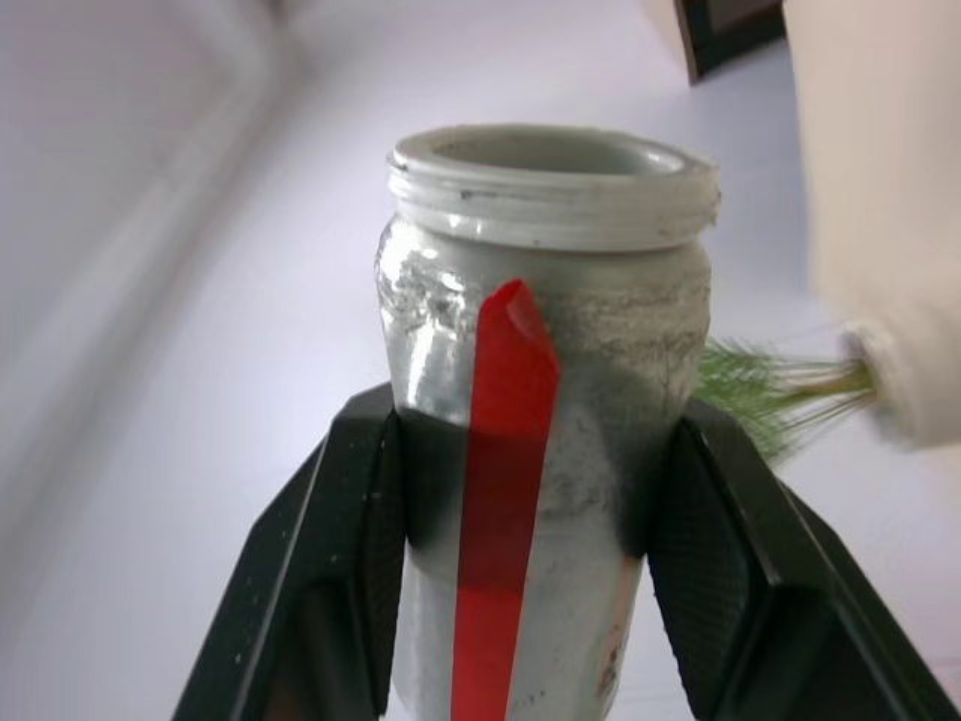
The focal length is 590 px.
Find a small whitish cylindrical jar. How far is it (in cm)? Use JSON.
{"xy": [592, 217], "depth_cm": 6.1}
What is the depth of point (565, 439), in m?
0.069
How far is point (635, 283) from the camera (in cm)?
6.5
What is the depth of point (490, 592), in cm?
7.9
